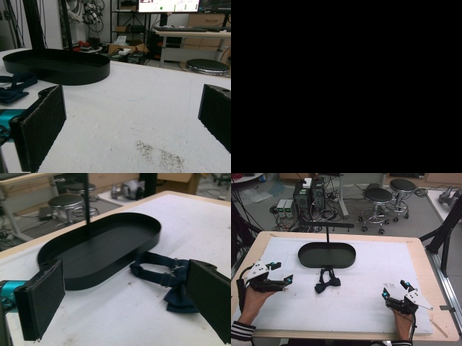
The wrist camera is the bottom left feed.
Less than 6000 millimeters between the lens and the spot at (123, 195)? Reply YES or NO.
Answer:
YES.
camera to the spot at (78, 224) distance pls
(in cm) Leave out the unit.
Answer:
50.9
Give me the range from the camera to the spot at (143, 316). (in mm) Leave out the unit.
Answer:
221
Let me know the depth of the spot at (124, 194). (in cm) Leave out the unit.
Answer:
249.8
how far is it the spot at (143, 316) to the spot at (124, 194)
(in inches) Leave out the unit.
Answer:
100.0
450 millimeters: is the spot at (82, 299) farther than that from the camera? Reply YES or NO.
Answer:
NO.
